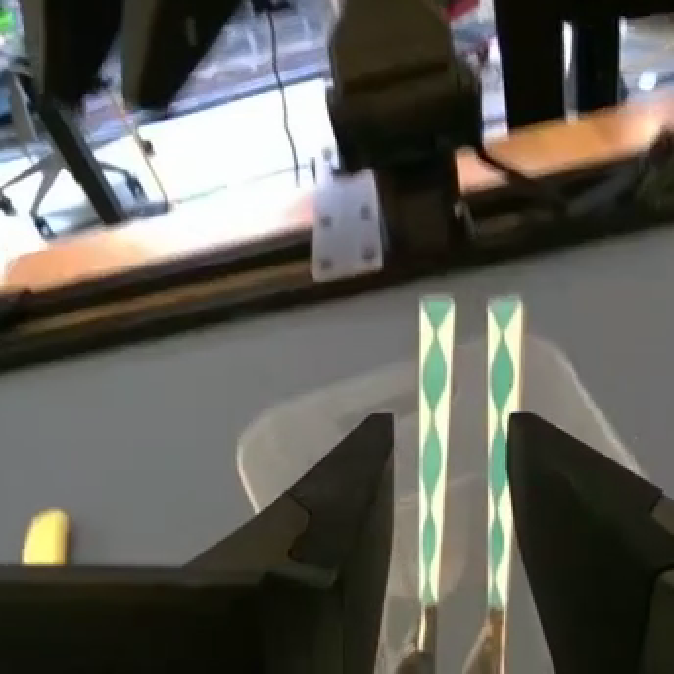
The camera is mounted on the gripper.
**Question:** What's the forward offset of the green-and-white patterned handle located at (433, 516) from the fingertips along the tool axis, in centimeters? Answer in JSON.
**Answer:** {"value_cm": 10.2}

